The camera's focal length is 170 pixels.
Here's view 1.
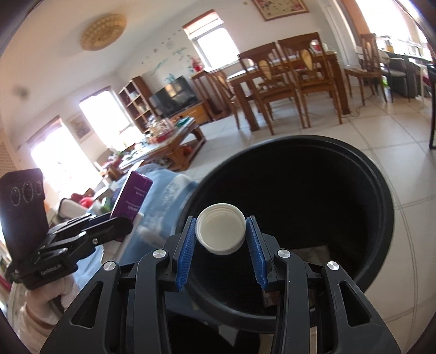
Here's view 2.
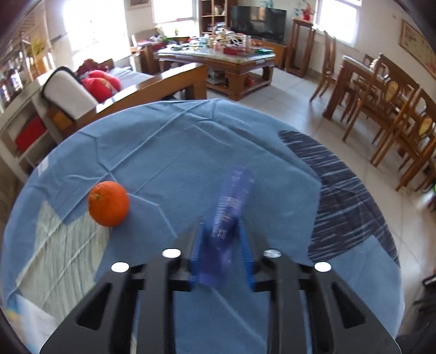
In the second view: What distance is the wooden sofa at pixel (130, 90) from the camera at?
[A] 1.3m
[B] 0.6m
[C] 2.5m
[B]
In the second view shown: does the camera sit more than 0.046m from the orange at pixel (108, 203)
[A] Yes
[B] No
[A]
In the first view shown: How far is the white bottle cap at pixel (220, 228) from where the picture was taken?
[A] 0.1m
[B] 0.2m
[A]
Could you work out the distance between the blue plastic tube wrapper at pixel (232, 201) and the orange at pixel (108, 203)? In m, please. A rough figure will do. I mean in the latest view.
0.1m
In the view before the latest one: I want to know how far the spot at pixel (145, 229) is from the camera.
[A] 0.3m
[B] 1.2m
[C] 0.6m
[A]
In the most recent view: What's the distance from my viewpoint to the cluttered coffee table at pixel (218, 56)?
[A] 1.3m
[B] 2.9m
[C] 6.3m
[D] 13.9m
[A]
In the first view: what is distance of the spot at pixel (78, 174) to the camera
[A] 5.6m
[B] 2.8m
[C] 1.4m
[B]
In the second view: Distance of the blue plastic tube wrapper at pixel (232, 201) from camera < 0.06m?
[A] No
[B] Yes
[A]
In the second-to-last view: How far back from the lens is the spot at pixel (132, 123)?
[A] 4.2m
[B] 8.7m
[A]
